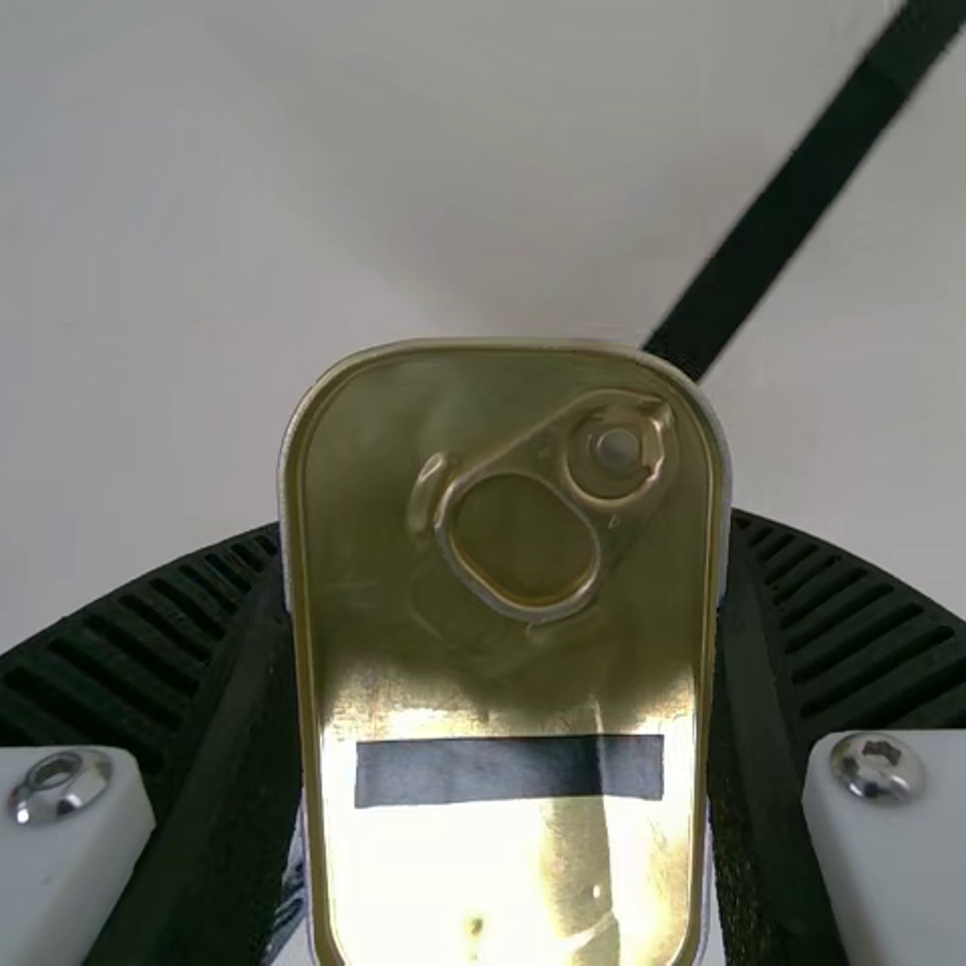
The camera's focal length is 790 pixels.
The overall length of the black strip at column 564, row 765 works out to 4cm.
